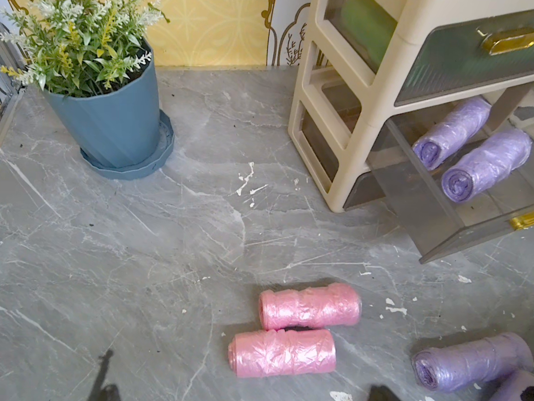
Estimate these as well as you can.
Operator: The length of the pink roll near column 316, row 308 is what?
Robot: 4.1 inches
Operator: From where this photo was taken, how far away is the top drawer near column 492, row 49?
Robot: 9.8 inches
